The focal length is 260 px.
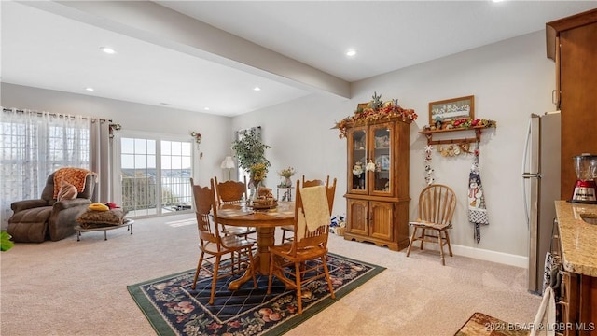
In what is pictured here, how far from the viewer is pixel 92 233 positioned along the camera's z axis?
14.8ft

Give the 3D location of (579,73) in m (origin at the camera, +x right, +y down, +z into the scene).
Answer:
(2.25, -0.76, 2.09)

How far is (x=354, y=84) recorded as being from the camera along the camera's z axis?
14.7 ft

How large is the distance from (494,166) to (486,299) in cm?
164

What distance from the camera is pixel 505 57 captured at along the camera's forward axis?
3.06m

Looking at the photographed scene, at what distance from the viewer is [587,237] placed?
1.01 meters

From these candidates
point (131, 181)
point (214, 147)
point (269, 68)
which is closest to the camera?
point (269, 68)

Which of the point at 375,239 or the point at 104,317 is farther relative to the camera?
the point at 375,239

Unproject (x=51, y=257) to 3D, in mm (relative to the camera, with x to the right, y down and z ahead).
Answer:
(-3134, 1131, 3324)

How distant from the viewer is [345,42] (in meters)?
3.10

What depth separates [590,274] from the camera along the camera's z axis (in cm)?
71

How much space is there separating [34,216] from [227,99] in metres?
3.67

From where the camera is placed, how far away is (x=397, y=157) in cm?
358

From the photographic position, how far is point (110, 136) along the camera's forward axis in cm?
542

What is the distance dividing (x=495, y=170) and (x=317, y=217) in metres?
2.43

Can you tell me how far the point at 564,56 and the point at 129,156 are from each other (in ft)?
22.9

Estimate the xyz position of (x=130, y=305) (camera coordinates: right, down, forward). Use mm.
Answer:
(-1383, 1130, 2150)

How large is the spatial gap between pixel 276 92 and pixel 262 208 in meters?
3.13

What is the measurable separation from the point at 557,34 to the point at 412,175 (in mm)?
2094

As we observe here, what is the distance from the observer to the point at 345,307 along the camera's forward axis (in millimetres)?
2113

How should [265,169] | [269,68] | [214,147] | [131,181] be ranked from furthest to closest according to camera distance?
[214,147] > [131,181] > [269,68] > [265,169]

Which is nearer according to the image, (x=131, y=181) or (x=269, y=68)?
(x=269, y=68)

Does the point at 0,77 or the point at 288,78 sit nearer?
the point at 288,78
